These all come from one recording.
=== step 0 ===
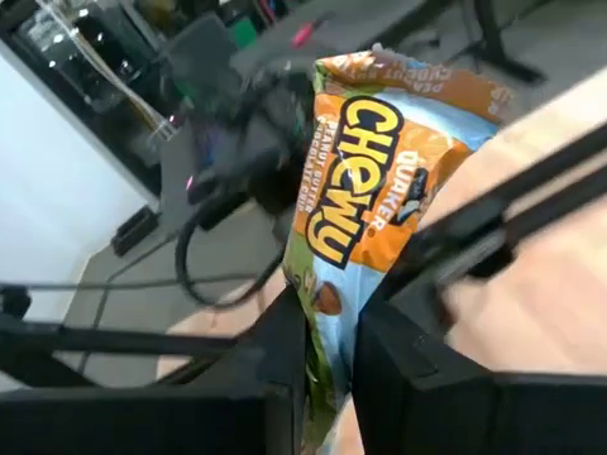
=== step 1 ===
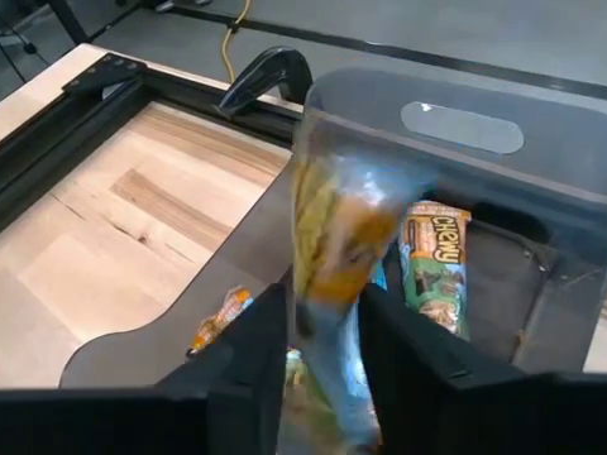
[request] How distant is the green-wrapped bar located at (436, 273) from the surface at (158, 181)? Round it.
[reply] The distance separating the surface at (158, 181) and the green-wrapped bar located at (436, 273) is roughly 0.2m.
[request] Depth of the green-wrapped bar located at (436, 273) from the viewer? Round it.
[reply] The picture puts the green-wrapped bar located at (436, 273) at a depth of 0.2m.
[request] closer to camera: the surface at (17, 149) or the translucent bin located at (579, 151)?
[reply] Of the surface at (17, 149) and the translucent bin located at (579, 151), the shallower in depth is the translucent bin located at (579, 151).
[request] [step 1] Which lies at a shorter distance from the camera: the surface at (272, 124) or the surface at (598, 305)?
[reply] Between the surface at (272, 124) and the surface at (598, 305), the lens is nearest to the surface at (598, 305).
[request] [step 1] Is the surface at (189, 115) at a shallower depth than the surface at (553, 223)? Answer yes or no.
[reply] No.
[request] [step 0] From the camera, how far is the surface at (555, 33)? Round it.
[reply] The depth of the surface at (555, 33) is 2.2m.
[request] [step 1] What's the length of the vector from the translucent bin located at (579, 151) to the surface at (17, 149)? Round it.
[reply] Straight-line distance, the translucent bin located at (579, 151) to the surface at (17, 149): 0.4m.
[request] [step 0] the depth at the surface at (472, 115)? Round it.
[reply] Looking through the camera, the surface at (472, 115) is about 0.1m away.
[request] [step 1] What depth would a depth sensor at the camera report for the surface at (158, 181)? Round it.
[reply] The camera sees the surface at (158, 181) at a depth of 0.3m.
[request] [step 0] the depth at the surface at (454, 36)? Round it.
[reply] Measured from the camera, the surface at (454, 36) is 2.8m away.
